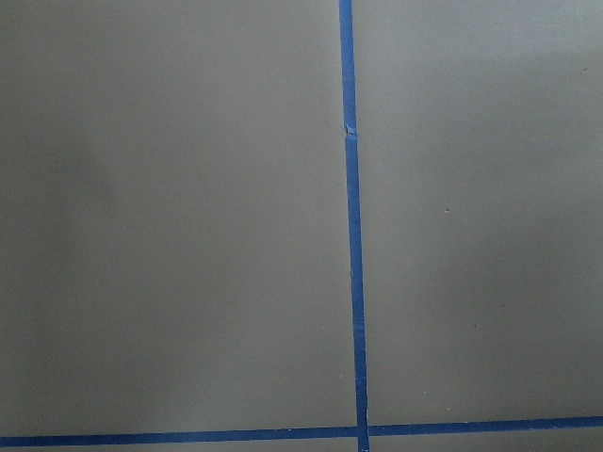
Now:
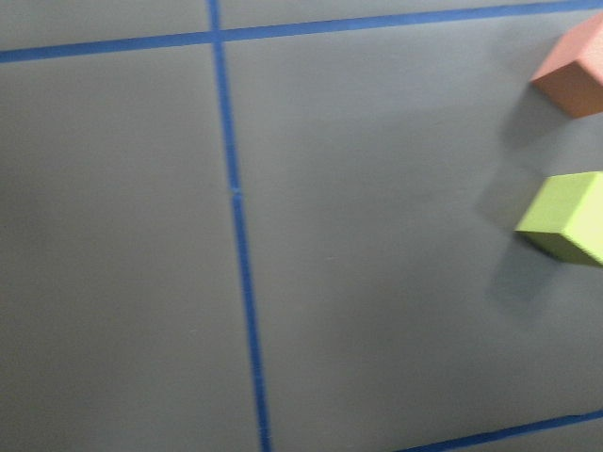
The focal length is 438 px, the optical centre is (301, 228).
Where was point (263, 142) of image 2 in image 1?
[385, 79]
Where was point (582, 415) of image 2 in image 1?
out of view
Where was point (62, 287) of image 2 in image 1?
[172, 219]
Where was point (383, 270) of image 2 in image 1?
[504, 228]
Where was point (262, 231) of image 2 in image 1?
[375, 176]
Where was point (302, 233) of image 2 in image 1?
[419, 181]
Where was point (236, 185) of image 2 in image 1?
[352, 125]
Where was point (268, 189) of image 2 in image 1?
[385, 131]
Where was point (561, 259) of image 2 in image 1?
out of view
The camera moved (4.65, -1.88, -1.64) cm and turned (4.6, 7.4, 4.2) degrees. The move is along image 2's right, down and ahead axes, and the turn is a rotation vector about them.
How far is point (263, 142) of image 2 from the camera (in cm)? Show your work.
In image 1: (385, 79)
Lens distortion: small
With the camera's turn undone = (385, 79) rotated by (-4.6, -7.4, -4.2) degrees = (317, 116)
Parallax in x = 317 - 263 = 54 px
Pixels from centre = 317 - 301 = 16 px
Depth = (focal length × move right - pixels from centre × move ahead) / parallax = (438 × 4.65 - 16 × (-1.64)) / 54 = (2036.7 - (-26.24)) / 54 = 2062.94 / 54 = 38.2 cm
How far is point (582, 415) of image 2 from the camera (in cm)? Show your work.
In image 1: out of view, so can't triangulate
Depth ≈ 42.4 cm
